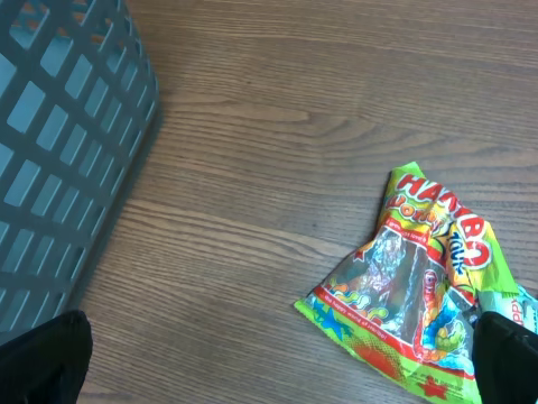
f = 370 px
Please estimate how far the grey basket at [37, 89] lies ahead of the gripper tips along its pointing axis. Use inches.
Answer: ~5 in
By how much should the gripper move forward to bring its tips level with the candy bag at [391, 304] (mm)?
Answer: ~136 mm
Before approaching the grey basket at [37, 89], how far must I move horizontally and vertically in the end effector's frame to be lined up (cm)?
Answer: left: 13 cm, up: 4 cm
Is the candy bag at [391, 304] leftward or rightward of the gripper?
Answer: right
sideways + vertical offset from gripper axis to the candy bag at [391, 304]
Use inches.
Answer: right: 3 in, down: 4 in
